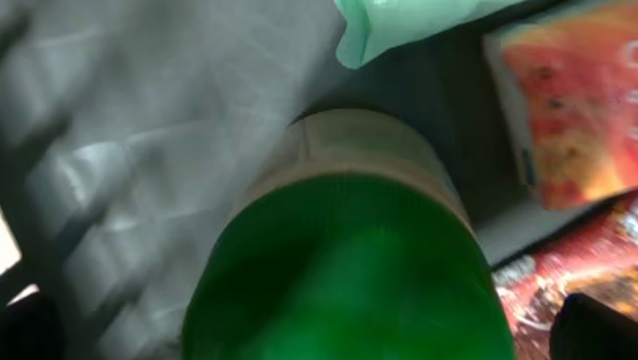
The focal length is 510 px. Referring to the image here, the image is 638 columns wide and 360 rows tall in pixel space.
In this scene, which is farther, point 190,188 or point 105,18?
point 190,188

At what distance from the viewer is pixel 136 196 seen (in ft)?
0.61

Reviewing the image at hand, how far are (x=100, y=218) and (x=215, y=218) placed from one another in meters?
0.04

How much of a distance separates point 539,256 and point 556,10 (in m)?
0.08

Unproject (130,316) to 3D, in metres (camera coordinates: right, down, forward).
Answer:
(-0.075, 0.054, 0.205)

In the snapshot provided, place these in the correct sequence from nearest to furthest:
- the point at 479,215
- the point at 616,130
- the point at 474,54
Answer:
the point at 616,130 < the point at 474,54 < the point at 479,215

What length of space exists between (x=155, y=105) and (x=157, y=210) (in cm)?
4.0

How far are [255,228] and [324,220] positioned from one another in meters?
0.01

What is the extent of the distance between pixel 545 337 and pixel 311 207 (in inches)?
4.80

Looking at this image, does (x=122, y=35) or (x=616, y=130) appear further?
(x=122, y=35)

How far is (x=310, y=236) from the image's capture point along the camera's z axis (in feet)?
0.31

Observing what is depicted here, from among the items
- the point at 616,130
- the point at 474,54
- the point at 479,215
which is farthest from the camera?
the point at 479,215

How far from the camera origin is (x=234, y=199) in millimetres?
184

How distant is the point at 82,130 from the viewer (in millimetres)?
179

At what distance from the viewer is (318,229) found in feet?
0.31

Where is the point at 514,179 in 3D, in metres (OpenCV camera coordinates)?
(0.064, 0.000, 0.172)

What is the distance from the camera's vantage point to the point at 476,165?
17.1 cm

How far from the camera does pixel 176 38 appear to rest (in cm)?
16.4

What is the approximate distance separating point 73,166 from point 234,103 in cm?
6.5

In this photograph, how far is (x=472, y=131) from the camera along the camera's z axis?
167 mm

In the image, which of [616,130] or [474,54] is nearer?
[616,130]

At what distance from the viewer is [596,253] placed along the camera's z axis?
0.17 metres

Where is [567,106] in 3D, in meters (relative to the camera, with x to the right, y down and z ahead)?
(0.064, -0.019, 0.133)
